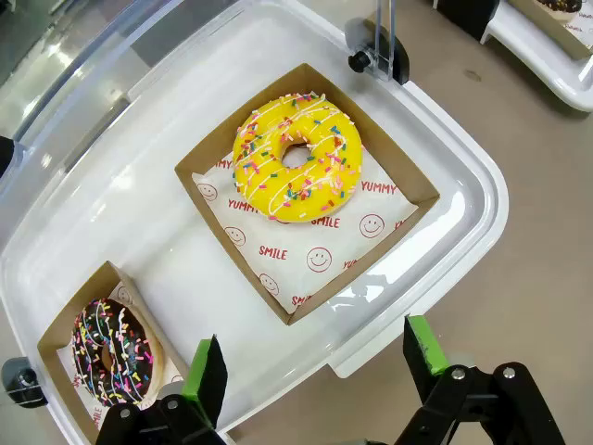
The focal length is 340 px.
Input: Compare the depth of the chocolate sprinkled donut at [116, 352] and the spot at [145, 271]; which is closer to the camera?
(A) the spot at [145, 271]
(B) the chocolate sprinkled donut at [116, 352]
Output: B
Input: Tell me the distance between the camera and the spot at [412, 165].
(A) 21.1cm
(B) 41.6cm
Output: A
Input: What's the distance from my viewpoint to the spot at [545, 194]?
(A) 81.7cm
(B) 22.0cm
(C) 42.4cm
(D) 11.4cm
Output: B
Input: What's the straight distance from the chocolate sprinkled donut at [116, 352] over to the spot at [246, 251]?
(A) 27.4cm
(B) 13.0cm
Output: B
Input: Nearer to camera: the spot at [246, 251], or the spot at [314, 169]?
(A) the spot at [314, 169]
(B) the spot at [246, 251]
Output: A
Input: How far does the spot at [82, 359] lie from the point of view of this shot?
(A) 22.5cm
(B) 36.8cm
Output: A
